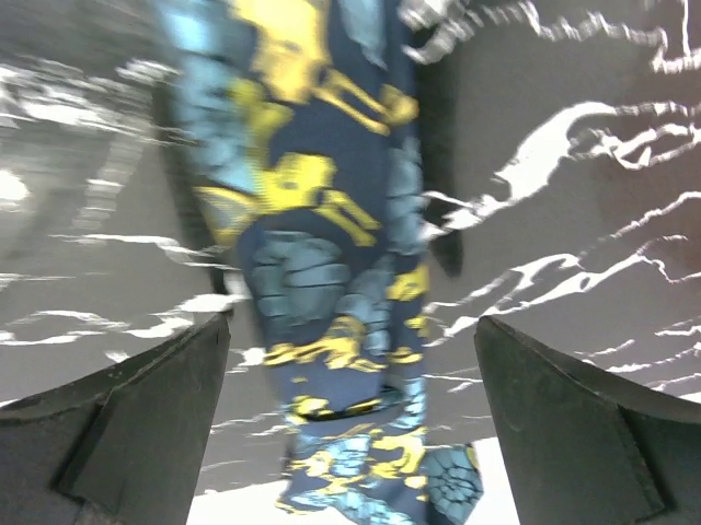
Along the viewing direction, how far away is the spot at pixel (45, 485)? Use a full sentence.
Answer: From where the picture was taken, the spot at pixel (45, 485) is about 6.2 cm away.
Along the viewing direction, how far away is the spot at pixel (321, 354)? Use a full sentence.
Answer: From where the picture was taken, the spot at pixel (321, 354) is about 14.7 cm away.
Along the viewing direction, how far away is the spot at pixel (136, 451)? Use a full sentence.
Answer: From where the picture was taken, the spot at pixel (136, 451) is about 8.7 cm away.
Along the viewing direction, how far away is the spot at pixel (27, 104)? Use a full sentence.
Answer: From where the picture was taken, the spot at pixel (27, 104) is about 10.2 cm away.
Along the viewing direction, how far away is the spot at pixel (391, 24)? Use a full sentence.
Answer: From where the picture was taken, the spot at pixel (391, 24) is about 9.4 cm away.
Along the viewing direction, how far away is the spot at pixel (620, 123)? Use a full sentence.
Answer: From where the picture was taken, the spot at pixel (620, 123) is about 12.1 cm away.
